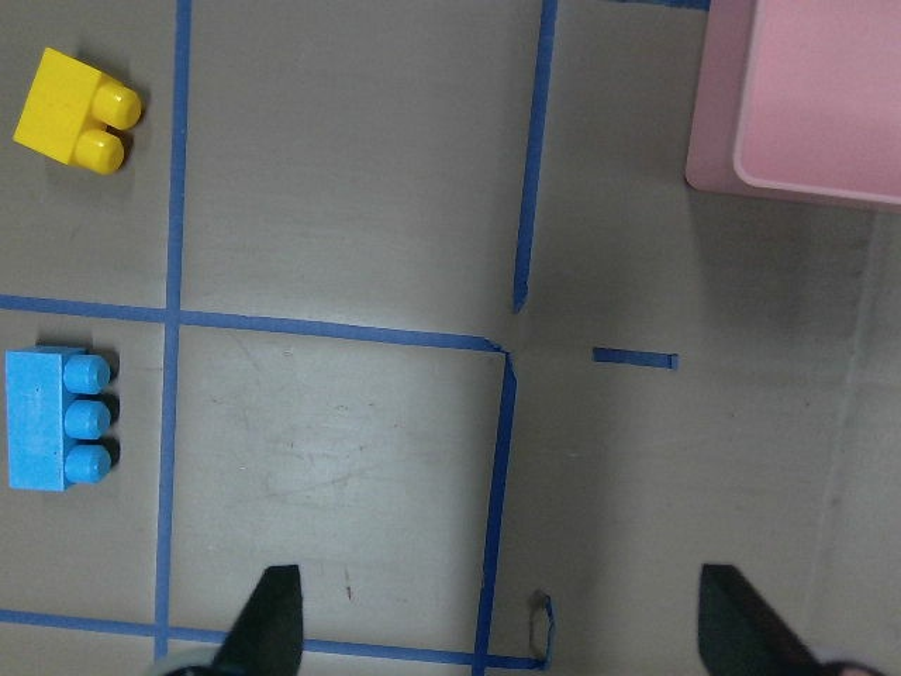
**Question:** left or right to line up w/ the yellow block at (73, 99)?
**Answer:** left

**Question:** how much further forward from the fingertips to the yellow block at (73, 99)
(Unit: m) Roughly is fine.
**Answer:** 0.27

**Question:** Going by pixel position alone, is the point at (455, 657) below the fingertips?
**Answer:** yes

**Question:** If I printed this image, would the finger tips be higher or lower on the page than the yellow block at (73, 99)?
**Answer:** lower

